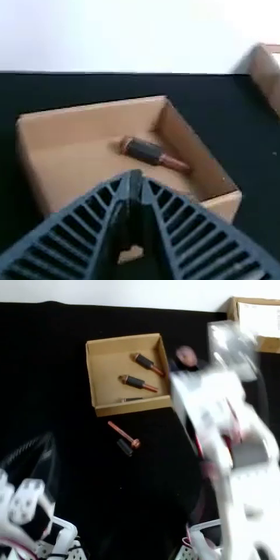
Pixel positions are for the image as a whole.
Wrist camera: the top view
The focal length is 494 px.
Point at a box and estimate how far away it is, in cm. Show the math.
Pixel: (58, 158)
Edge pixels: (20, 153), (215, 159)
Size in pixels = sqrt((215 - 20)^2 + (159 - 153)^2) = 195 px
Actual size ≈ 18.0 cm
Depth = focal length * actual size / size in pixels = 494 * 18.0 / 195 = 45.6 cm
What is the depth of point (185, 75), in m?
0.667
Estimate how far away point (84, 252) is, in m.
0.101
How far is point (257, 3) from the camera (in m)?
0.671
